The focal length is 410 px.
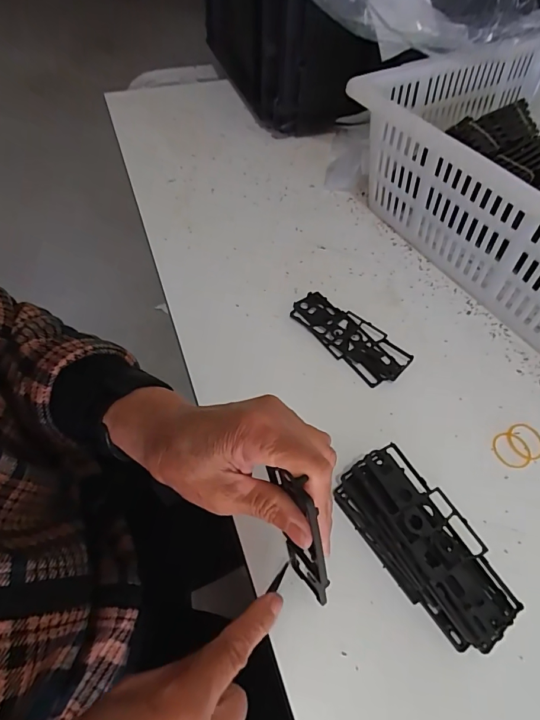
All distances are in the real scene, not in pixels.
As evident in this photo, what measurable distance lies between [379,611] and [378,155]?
0.452 m

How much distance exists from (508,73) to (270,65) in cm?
32.0

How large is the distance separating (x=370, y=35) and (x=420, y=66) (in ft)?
0.259

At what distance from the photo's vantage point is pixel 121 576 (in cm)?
33.6

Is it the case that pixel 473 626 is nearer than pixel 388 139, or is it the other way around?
pixel 473 626

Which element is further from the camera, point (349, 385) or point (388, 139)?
point (388, 139)

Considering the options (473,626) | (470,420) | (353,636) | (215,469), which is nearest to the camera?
(215,469)

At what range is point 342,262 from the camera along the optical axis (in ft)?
1.544

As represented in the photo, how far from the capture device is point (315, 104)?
0.608m

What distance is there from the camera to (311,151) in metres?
0.620

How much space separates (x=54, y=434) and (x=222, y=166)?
0.441 m

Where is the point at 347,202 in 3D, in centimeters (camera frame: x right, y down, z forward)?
(10.3, -21.0, 54.7)

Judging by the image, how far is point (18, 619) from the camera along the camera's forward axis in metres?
0.219

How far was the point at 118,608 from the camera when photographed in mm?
317

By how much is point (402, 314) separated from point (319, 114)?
38.4cm

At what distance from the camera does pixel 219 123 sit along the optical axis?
0.672 m

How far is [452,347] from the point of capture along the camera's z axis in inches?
16.06

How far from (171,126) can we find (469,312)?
0.538 meters

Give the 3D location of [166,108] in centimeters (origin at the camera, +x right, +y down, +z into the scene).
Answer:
(-17.7, -43.0, 70.4)

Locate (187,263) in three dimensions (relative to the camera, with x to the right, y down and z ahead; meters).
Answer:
(-0.093, -0.109, 0.463)

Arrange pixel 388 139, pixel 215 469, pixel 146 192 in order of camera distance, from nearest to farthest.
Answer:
pixel 215 469, pixel 388 139, pixel 146 192

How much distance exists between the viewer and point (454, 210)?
409mm

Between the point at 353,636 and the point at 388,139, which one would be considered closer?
the point at 353,636
